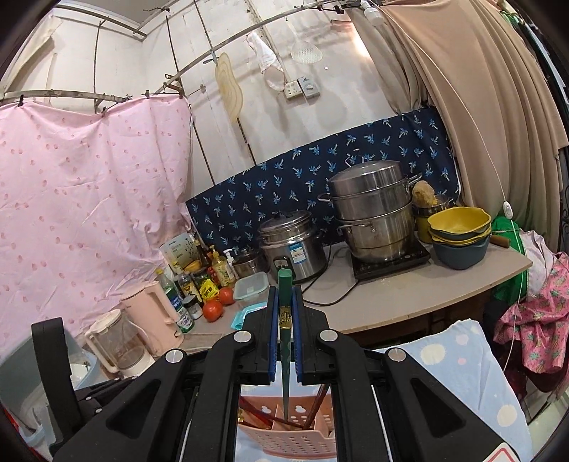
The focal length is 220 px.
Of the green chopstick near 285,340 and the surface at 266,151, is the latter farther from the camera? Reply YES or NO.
YES
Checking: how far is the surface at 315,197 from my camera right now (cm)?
103.3 centimeters.
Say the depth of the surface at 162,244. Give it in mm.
Somewhere near 1039 millimeters.
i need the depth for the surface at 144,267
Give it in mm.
About 844 millimeters.
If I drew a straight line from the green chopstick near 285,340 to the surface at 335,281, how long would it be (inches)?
Straight line: 28.4 inches.
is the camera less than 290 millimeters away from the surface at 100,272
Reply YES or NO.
NO
